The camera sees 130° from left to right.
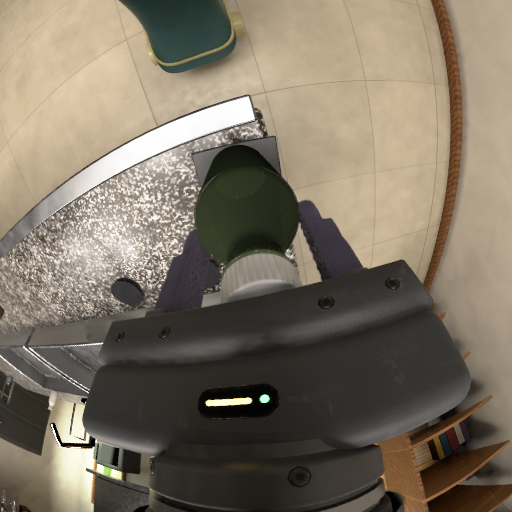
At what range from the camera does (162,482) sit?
2.5 cm

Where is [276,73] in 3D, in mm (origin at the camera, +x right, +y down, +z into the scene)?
(106, -940, 890)

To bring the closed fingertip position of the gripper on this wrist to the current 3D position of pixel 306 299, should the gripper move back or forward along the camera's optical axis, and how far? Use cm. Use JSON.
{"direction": "back", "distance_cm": 9.0}

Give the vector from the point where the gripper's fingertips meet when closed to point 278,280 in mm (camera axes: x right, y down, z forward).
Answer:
(10, 28, -81)

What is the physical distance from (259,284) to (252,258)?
0.042 ft

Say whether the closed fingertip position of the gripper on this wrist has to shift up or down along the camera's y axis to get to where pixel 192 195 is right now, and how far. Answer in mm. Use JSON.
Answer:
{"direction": "up", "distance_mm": 73}

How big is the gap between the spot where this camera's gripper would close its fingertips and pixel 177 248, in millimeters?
268

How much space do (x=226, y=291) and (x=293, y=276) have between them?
0.077 ft

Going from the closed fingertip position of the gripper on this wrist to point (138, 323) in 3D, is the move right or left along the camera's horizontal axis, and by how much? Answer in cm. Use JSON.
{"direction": "left", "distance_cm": 4.0}

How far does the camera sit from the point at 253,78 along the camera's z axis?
90.2cm

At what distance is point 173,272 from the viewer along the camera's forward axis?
0.374 ft

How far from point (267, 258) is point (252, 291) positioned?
0.015 meters

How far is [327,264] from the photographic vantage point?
0.293ft

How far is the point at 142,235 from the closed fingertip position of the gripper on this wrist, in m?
0.285

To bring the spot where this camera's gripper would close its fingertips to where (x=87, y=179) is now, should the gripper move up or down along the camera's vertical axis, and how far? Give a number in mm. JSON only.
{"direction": "up", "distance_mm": 102}

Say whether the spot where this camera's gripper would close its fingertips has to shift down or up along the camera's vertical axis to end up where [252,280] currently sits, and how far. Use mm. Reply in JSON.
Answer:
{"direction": "down", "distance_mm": 28}

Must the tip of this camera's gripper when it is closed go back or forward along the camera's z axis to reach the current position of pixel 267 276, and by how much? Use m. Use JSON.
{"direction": "back", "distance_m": 0.079}

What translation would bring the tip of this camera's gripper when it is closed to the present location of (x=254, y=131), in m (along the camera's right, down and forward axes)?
(0.001, -0.151, 0.126)

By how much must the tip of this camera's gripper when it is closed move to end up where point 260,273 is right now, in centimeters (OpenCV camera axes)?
(0.4, 2.5, -7.8)

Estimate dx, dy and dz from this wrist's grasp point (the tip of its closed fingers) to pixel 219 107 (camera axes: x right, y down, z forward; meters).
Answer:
(-0.044, -0.172, 0.093)
